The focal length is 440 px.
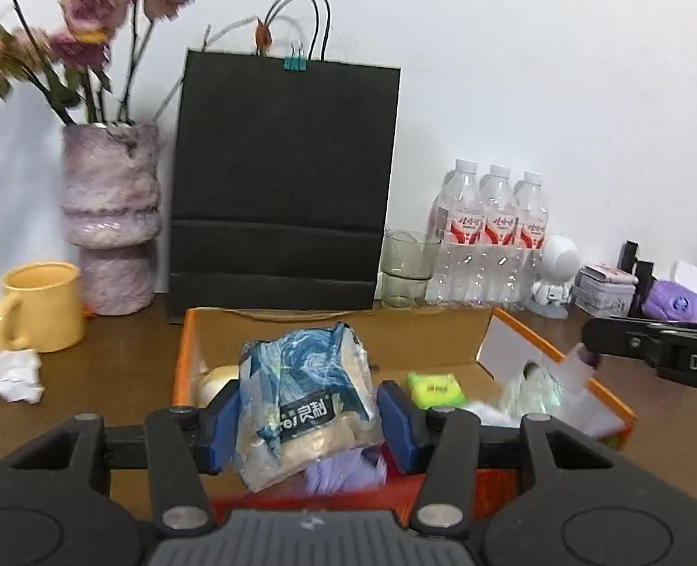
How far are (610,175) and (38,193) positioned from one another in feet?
3.22

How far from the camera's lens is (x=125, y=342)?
0.44m

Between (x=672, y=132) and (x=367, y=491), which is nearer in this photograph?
(x=367, y=491)

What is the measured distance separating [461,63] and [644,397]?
21.02 inches

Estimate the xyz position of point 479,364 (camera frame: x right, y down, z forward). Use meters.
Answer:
(0.155, 0.095, 0.494)

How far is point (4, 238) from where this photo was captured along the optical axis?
52.2 cm

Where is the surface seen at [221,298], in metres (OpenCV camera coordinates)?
(-0.152, 0.019, 0.508)

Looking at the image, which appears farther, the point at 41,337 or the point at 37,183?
the point at 37,183

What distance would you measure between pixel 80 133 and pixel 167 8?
0.17m

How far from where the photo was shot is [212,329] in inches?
15.39

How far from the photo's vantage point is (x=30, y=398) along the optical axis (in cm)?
29.9

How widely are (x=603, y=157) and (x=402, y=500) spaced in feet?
2.45

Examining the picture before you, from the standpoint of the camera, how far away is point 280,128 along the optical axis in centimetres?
47.1

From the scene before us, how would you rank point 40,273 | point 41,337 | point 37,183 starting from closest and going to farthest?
1. point 41,337
2. point 40,273
3. point 37,183

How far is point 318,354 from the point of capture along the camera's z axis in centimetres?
14.4

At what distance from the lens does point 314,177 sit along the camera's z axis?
493mm

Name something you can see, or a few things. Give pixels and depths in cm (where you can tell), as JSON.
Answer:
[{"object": "glass", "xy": [407, 269]}, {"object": "orange-rimmed cardboard box", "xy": [185, 354], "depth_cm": 29.9}, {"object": "black paper bag", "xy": [284, 185], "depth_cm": 48.9}, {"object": "purple pack", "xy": [678, 304], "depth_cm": 57.7}, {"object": "tin", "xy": [605, 289], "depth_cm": 69.4}, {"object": "green pack", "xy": [434, 390], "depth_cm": 39.3}]

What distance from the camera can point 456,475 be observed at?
7.3 cm
